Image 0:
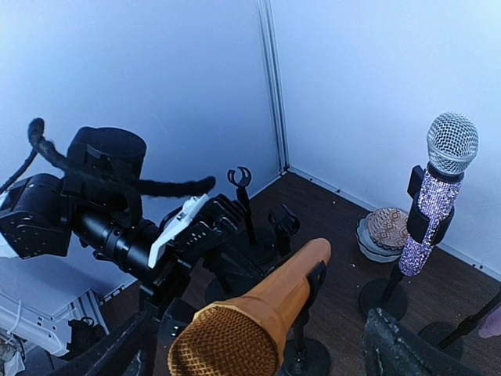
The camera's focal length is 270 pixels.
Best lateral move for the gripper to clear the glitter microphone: left.
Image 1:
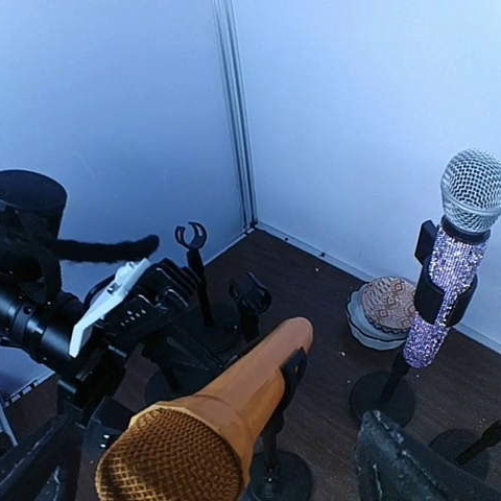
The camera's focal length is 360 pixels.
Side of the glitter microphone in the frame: right.
